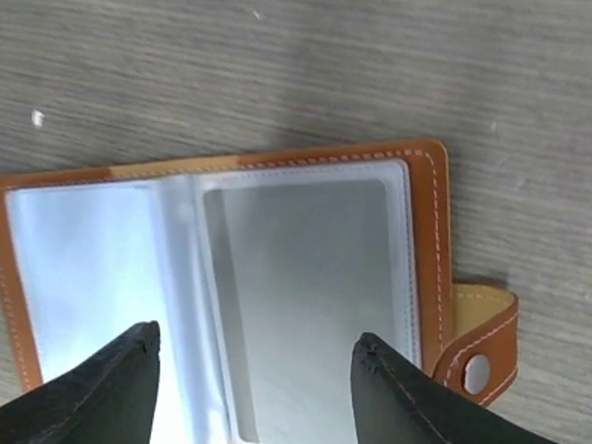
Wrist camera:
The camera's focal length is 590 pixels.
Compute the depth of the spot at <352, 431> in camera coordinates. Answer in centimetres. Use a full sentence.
From the lens, the spot at <352, 431> is about 18.0 centimetres away.

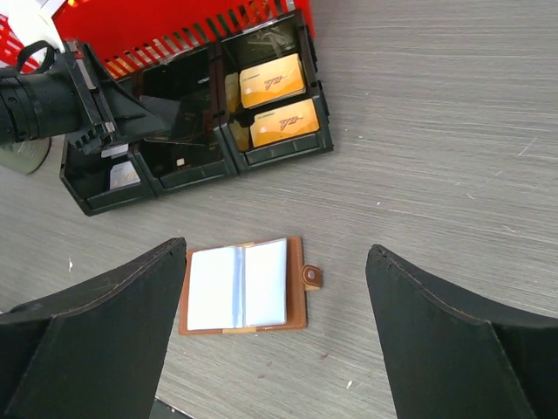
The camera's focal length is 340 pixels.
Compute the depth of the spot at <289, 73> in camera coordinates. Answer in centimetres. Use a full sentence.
From the lens, the spot at <289, 73> is about 45.6 centimetres away.

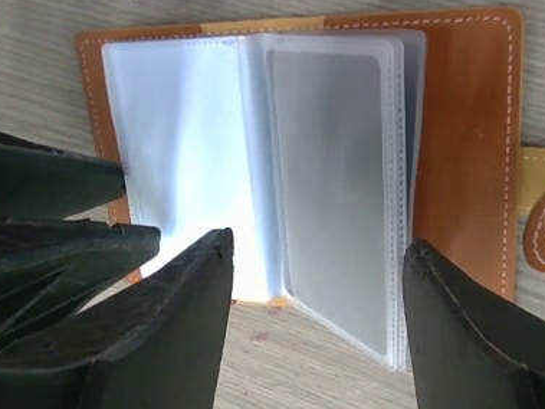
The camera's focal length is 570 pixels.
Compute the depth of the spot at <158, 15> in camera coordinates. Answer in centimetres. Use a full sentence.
From the lens, the spot at <158, 15> is about 19.8 centimetres away.

